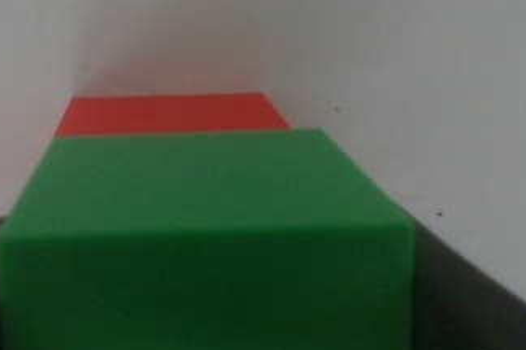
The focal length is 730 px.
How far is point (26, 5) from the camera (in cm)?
17.5
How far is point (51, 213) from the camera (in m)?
0.100
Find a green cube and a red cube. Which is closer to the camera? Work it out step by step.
Green cube: at (206, 251), depth ≈ 9.3 cm
Red cube: at (169, 115), depth ≈ 17.1 cm
Comparison: 9.3 < 17.1
Answer: green cube
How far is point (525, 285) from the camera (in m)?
0.197
